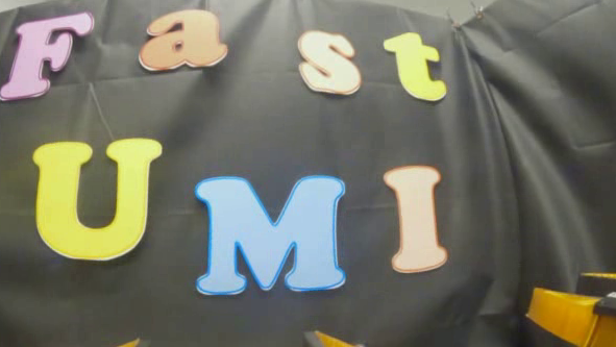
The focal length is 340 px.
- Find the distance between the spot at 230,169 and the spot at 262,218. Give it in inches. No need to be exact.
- Just about 6 inches.
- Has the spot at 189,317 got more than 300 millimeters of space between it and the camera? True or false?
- True.
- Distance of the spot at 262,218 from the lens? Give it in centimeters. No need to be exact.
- 76 centimeters from the camera.
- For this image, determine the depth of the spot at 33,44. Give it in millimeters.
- I'd say 686 millimeters.
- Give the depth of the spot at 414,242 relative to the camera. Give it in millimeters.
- Depth: 858 millimeters.
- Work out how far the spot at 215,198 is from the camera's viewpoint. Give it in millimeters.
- About 736 millimeters.
